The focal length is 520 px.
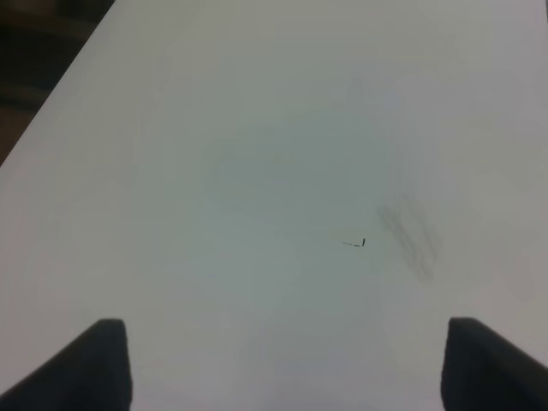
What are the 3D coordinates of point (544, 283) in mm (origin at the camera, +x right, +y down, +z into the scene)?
(208, 62, 404)

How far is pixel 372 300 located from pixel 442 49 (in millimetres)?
287

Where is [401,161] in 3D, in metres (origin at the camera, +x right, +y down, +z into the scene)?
(0.113, -0.037, 0.462)

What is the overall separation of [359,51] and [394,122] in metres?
0.095

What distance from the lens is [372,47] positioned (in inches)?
21.11

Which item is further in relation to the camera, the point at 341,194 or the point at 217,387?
the point at 341,194

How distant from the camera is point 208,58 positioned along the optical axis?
1.738ft

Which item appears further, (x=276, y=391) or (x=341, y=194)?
(x=341, y=194)

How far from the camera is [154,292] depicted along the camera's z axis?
0.392m

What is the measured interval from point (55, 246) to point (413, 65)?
371 millimetres

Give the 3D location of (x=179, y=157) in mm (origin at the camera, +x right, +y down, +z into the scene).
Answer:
(-83, -40, 463)

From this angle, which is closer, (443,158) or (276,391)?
(276,391)

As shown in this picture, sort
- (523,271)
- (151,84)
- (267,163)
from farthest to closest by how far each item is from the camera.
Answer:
(151,84) → (267,163) → (523,271)

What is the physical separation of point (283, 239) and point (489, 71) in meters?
0.277

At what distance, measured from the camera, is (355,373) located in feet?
1.185

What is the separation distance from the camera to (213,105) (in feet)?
1.629

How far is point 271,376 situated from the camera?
0.359m

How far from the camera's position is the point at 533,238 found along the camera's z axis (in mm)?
425

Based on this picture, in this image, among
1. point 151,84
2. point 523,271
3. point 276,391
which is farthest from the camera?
point 151,84

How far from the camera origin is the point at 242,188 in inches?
17.55

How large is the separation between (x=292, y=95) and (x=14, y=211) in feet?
0.872

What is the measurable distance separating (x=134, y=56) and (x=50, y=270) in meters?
0.242

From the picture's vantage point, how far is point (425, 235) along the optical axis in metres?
0.423
